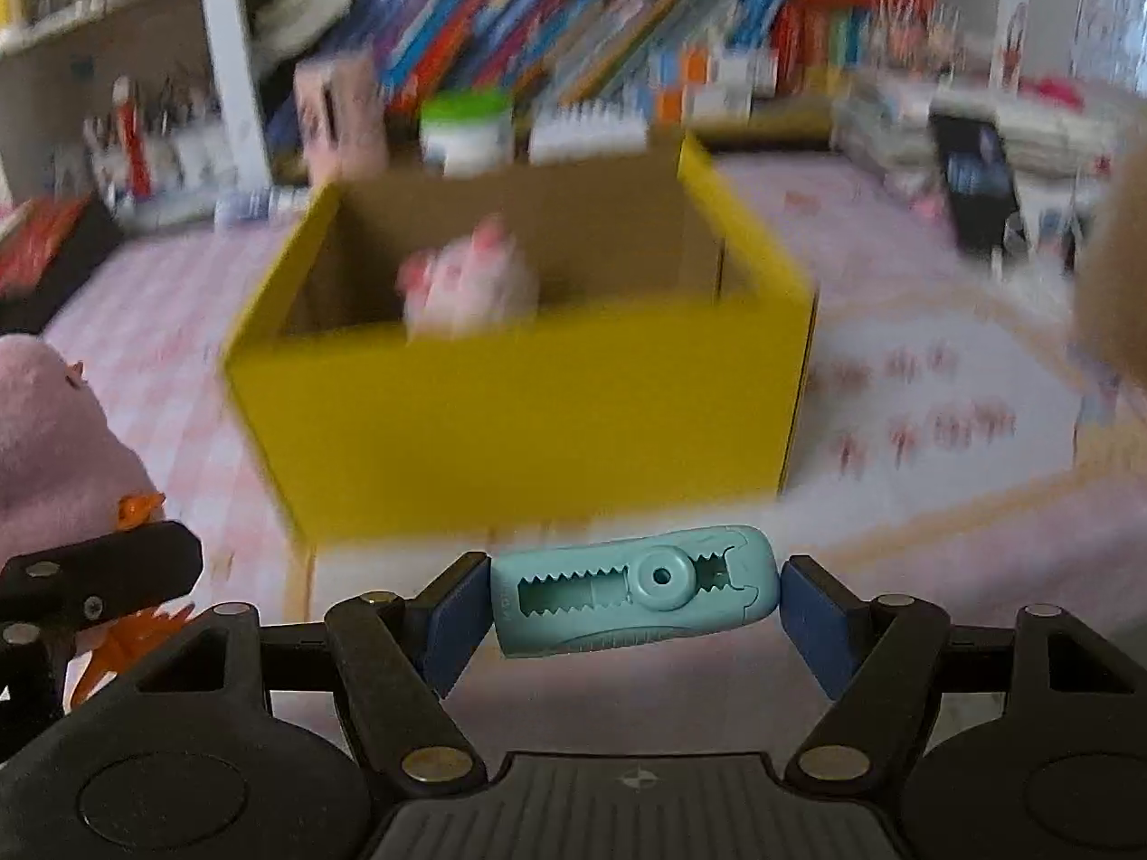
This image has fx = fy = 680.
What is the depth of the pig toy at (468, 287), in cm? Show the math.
True size ≈ 8.0 cm
Opposite edges: (404, 319), (525, 260)
Apparent size = √((525 − 404)² + (319 − 260)²) = 135 px
Distance = focal length × true size / apparent size = 680 × 8.0 / 135 = 40.3 cm
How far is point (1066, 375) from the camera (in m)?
0.424
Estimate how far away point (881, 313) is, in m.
0.485
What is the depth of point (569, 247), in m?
0.458
